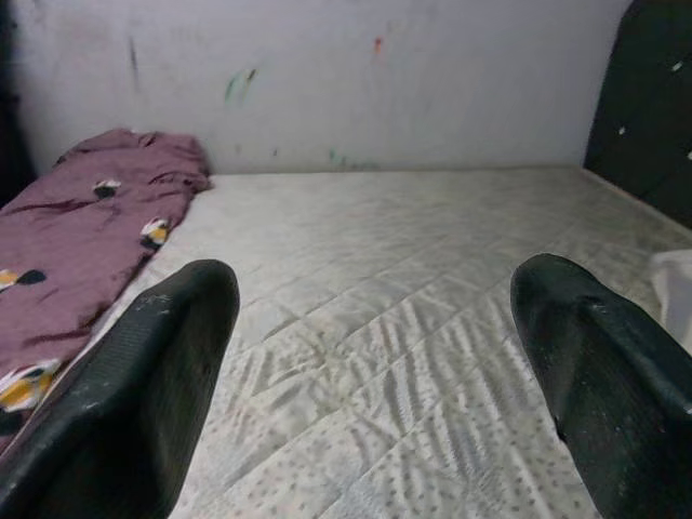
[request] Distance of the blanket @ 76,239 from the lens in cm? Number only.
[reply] 97.1
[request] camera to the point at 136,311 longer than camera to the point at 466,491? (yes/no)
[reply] no
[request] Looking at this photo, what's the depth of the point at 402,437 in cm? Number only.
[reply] 54.3
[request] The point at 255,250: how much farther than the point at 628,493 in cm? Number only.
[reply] 90.3
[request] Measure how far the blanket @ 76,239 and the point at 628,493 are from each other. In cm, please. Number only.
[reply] 111.4
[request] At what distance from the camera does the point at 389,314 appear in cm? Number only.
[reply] 76.4
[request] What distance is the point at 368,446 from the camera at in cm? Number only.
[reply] 53.3
